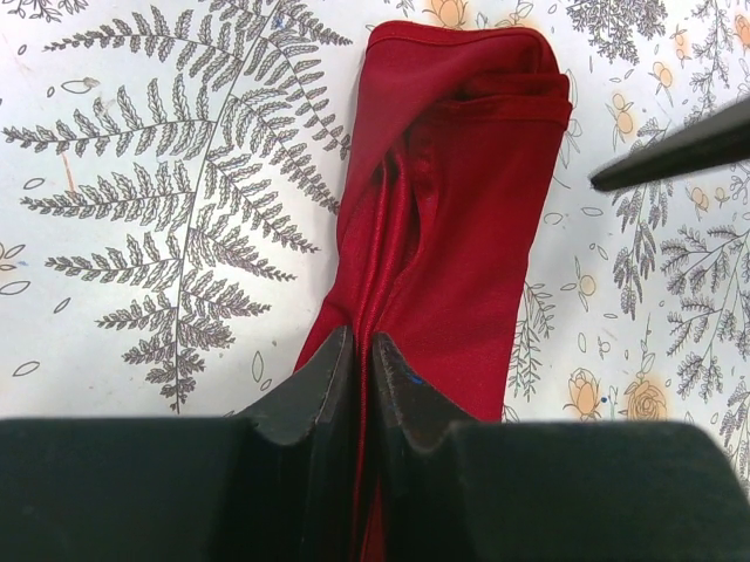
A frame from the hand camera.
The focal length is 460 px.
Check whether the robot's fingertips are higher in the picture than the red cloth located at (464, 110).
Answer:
No.
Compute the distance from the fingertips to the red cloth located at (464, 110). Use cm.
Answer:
That's about 9.3 cm.
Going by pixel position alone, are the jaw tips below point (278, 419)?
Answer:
No.
